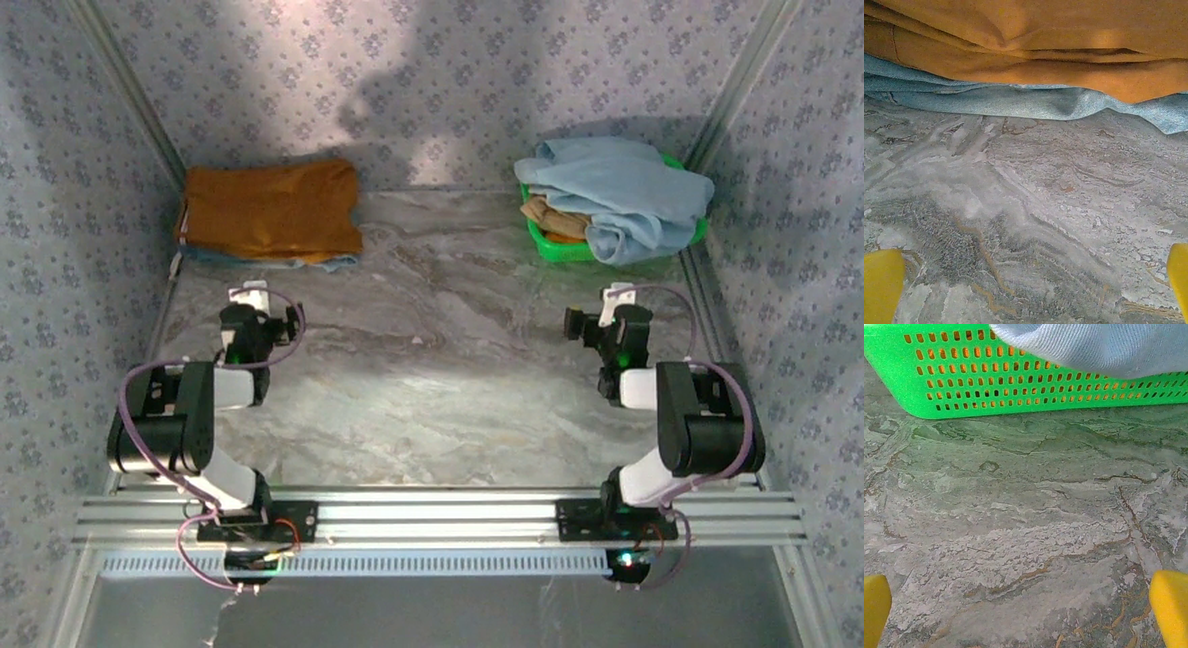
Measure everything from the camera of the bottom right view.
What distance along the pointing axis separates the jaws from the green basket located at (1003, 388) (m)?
0.144 m
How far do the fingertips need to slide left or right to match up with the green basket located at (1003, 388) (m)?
left: 0.011 m
